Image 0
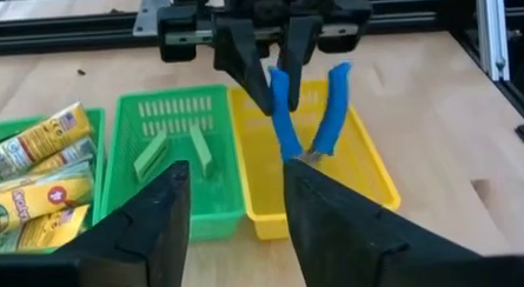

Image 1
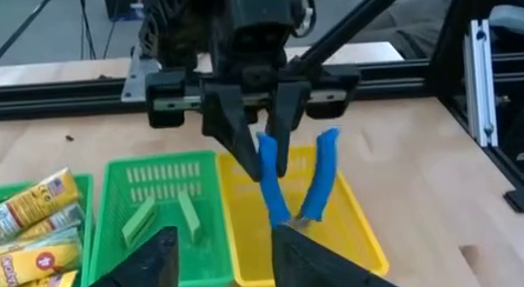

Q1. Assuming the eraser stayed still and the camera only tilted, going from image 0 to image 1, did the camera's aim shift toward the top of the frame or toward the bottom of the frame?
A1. toward the top of the frame

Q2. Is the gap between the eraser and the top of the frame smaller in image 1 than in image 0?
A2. no

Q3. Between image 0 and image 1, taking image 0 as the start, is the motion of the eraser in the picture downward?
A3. yes

